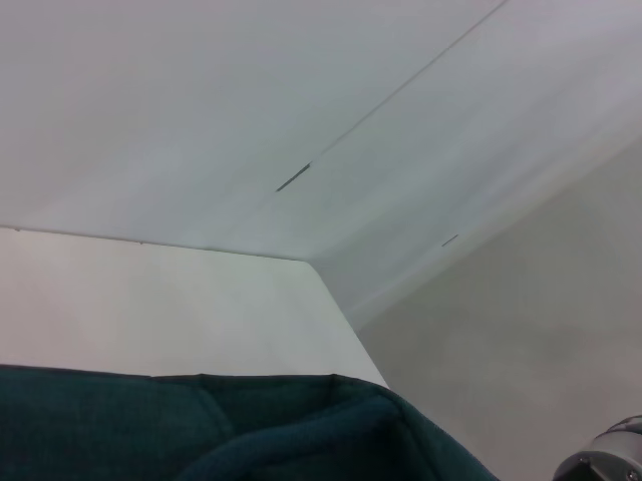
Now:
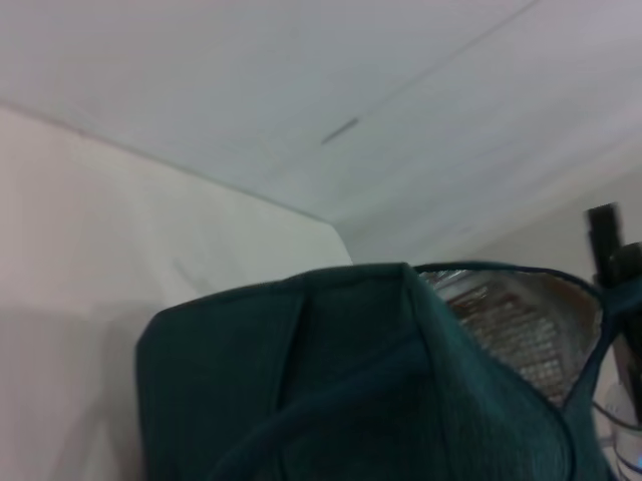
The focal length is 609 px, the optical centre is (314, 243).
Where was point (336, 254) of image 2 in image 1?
[314, 292]
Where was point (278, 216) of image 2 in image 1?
[246, 267]
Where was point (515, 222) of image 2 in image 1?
[501, 224]
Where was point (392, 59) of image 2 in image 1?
[331, 110]
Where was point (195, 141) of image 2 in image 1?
[141, 217]
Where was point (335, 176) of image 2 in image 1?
[299, 220]
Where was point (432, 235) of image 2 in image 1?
[417, 251]
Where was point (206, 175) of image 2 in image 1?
[161, 243]
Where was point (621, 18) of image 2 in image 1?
[565, 31]
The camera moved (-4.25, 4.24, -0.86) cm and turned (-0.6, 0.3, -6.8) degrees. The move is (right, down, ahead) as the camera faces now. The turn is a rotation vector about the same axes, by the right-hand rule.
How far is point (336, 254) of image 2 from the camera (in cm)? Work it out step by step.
Match in image 1: (314, 292)
Lens distortion: small
Corrected for the turn = (314, 292) rotated by (0.6, -0.3, 6.8) degrees = (305, 285)
Shift in x = 305 - 336 = -31 px
Pixels from centre = 305 - 314 = -9 px
Depth = (focal length × move right - pixels from centre × move ahead) / shift = (609 × (-4.25) - (-9) × (-0.86)) / (-31) = (-2588.25 - 7.74) / (-31) = -2595.99 / (-31) = 83.7 cm
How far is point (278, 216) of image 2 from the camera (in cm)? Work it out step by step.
Match in image 1: (246, 267)
Lens distortion: small
Corrected for the turn = (246, 267) rotated by (0.6, -0.3, 6.8) degrees = (241, 252)
Shift in x = 241 - 278 = -37 px
Pixels from centre = 241 - 314 = -73 px
Depth = (focal length × move right - pixels from centre × move ahead) / shift = (609 × (-4.25) - (-73) × (-0.86)) / (-37) = (-2588.25 - 62.78) / (-37) = -2651.03 / (-37) = 71.6 cm
